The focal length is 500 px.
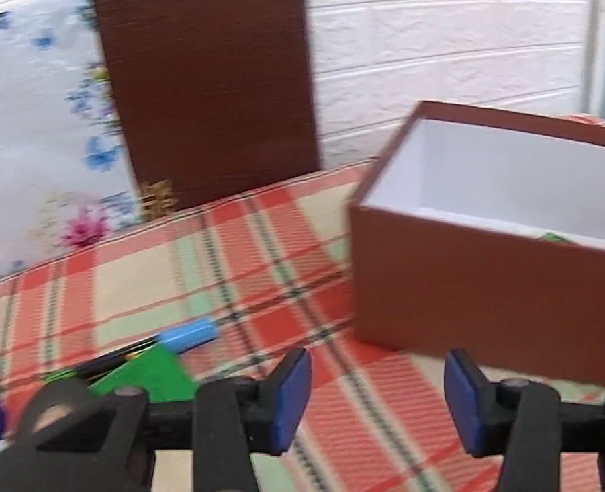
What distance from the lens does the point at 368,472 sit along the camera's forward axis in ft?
0.826

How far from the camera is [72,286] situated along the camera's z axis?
418mm

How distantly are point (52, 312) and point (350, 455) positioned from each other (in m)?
0.282

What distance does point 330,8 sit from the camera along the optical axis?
0.502 metres

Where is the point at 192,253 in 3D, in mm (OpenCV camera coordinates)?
(-99, 6, 441)

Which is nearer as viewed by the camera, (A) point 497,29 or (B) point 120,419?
(B) point 120,419

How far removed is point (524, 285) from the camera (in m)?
0.247

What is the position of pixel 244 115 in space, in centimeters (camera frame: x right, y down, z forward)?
(-6.2, -13.3, 50.1)

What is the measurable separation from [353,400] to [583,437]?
0.220 metres

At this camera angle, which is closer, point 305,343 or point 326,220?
point 305,343

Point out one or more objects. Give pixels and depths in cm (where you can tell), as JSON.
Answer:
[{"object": "blue-capped pen", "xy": [168, 339], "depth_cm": 33.9}, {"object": "checked tabletop", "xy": [270, 268], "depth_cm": 41.3}, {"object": "brown box", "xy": [564, 308], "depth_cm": 24.4}, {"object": "green card", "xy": [148, 382]}]

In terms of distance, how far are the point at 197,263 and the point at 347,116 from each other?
10.39 inches

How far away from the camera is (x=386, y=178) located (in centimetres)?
33.2

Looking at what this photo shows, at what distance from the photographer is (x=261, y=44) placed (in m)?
0.474

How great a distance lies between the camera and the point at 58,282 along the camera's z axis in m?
0.426

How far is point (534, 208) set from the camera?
406 mm

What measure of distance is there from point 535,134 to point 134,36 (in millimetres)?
369

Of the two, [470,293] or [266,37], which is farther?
[266,37]
